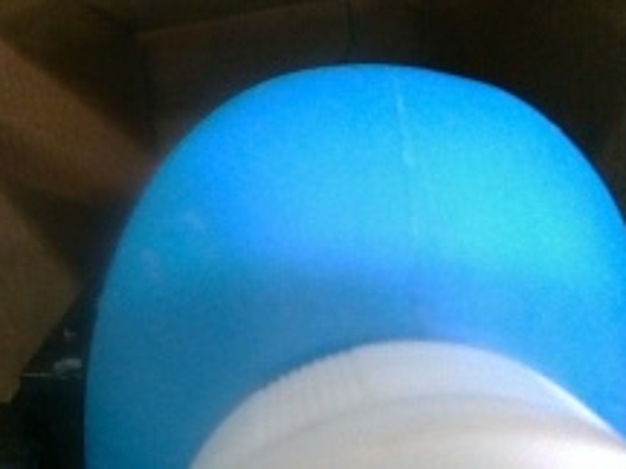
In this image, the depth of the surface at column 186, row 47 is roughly 20.4 cm.
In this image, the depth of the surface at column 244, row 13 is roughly 20.2 cm.
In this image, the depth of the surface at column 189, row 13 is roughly 19.0 cm.
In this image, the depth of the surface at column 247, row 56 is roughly 20.5 cm.
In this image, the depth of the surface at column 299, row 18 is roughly 20.4 cm.
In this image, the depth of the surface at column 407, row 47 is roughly 20.6 cm.
